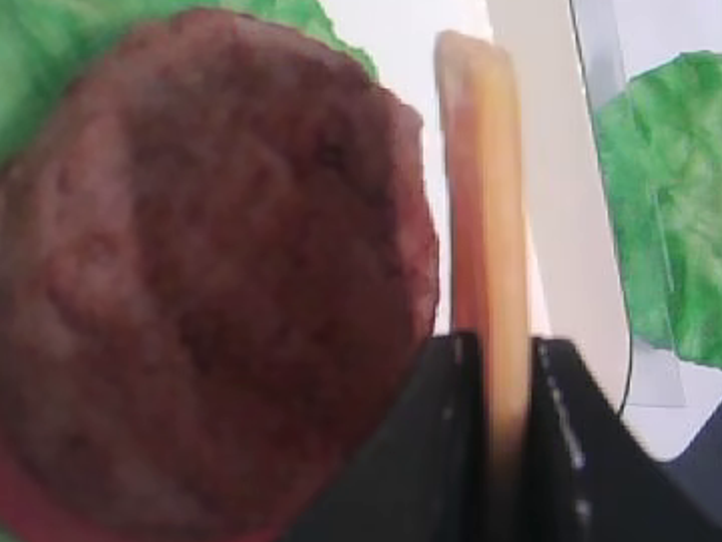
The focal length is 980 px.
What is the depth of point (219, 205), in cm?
15.3
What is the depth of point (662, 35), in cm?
40.8
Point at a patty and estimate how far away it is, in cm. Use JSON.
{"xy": [211, 235], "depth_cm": 15.1}
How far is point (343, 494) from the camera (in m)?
0.081
